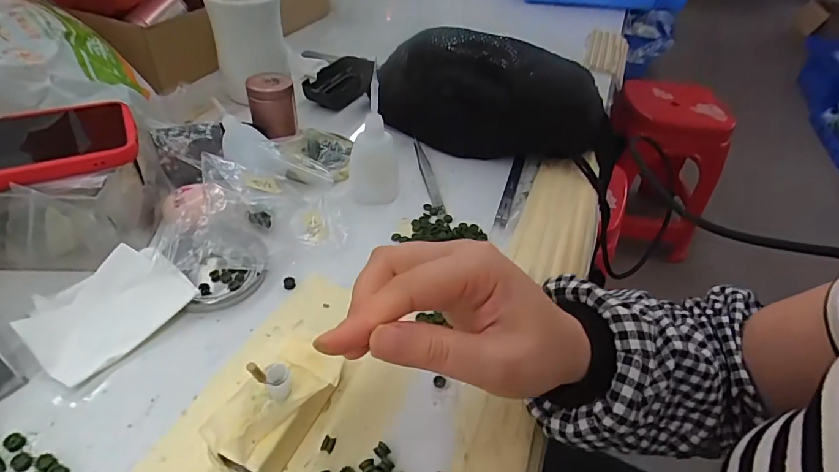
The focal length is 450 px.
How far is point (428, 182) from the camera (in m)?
0.45
